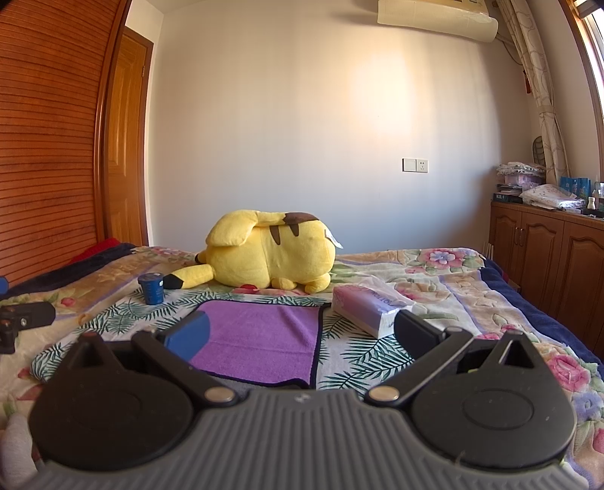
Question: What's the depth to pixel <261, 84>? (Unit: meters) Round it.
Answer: 1.6

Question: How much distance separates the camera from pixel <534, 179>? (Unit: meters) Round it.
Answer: 1.2

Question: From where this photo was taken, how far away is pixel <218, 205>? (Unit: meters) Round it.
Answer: 1.8

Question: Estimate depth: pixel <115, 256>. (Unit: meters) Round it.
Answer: 0.9

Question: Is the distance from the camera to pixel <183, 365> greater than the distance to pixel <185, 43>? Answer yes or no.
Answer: No.

